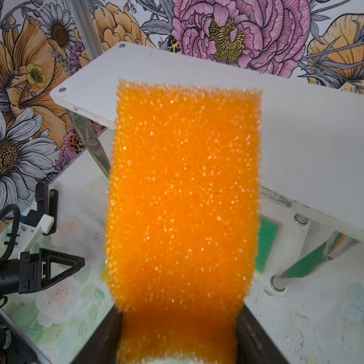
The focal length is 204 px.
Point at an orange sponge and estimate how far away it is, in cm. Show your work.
Position in the image: (183, 194)
Endpoints: (106, 221), (257, 231)
Span in pixels = √((257 - 106)² + (231 - 221)²) = 151 px
Real span ≈ 6.3 cm
Distance from the camera = focal length · real span / span in pixels = 204 · 6.3 / 151 = 8.5 cm
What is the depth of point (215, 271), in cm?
8.2
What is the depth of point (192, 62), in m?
0.364
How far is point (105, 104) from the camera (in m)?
0.323
